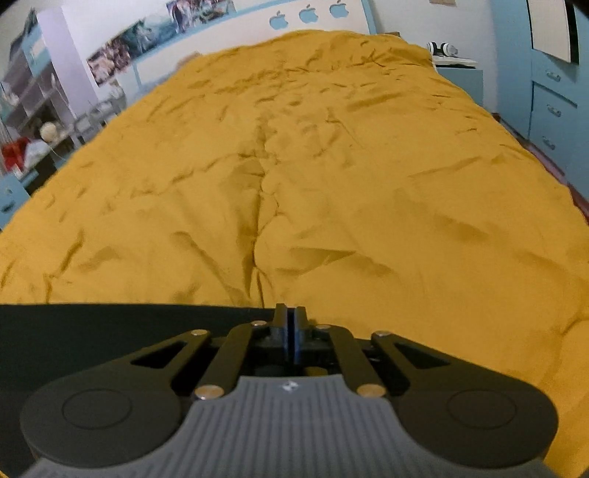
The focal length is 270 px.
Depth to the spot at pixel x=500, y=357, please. 10 centimeters
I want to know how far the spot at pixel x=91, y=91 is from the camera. 142 centimeters
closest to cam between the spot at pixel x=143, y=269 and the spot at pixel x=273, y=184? The spot at pixel x=143, y=269
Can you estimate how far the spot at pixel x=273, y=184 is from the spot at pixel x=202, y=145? 26 centimeters
